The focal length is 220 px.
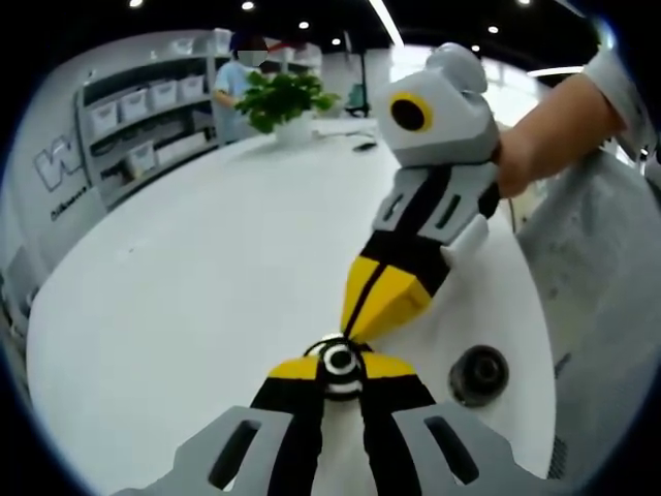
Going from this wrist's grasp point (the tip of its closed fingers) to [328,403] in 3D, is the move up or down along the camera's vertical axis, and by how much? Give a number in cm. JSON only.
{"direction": "down", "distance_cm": 3.5}

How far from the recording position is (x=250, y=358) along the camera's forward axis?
0.457 ft

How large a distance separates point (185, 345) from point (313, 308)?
11.9cm

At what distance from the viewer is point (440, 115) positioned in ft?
0.313

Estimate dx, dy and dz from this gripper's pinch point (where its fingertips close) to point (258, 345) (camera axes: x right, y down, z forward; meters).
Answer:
(-0.062, 0.010, 0.032)

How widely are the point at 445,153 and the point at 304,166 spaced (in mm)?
421

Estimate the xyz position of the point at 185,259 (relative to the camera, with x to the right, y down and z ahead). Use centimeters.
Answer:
(-19.5, 0.7, 23.5)

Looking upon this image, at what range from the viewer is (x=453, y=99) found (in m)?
0.085

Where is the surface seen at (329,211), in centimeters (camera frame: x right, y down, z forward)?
(-0.9, -5.9, 30.0)

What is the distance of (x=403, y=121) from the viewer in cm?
11.4

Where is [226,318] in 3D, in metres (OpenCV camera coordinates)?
(-0.095, 0.056, 0.167)

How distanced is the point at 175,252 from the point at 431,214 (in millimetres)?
313

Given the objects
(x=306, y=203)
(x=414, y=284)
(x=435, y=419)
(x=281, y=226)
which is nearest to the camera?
(x=435, y=419)

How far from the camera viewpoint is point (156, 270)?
8.77 inches

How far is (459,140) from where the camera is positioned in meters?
0.100

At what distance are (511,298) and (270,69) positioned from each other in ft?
12.200

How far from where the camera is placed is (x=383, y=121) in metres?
0.124

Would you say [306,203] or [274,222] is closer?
[274,222]

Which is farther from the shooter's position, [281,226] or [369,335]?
[281,226]

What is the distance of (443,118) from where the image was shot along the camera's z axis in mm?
96

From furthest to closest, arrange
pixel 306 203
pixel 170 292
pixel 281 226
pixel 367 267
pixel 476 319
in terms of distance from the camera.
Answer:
1. pixel 306 203
2. pixel 281 226
3. pixel 170 292
4. pixel 476 319
5. pixel 367 267

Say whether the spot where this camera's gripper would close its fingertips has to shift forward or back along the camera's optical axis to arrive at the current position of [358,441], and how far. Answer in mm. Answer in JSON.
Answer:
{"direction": "back", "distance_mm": 23}

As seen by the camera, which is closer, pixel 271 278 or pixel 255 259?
pixel 271 278

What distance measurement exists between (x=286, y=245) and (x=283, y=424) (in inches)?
8.18

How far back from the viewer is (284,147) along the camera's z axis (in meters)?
0.713

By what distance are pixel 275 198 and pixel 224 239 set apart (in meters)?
0.119

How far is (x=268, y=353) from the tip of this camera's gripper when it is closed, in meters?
0.062
